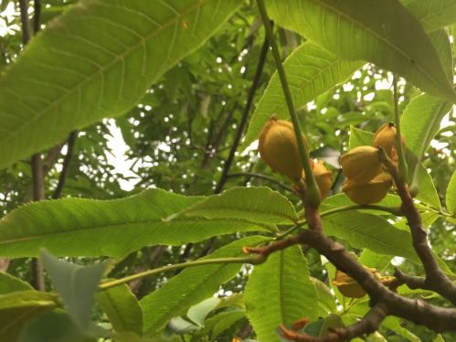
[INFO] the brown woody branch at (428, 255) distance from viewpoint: 36.0 cm.
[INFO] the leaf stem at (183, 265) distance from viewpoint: 33.9 cm.
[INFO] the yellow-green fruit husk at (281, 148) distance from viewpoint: 35.5 cm.
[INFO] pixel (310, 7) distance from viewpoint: 33.1 cm.
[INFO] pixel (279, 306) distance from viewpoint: 38.0 cm.
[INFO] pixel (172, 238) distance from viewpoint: 37.4 cm.
